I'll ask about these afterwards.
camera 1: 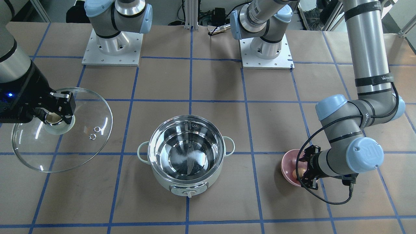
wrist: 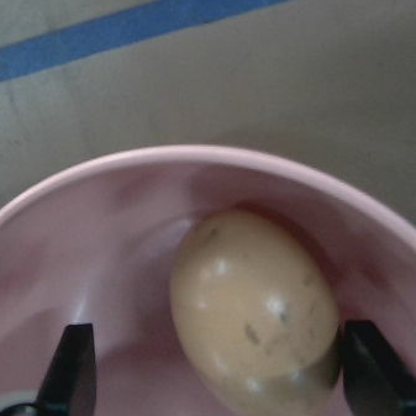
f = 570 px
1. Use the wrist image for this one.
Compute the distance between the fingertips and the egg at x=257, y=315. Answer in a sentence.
The egg at x=257, y=315 lies roughly 0.030m from the fingertips.
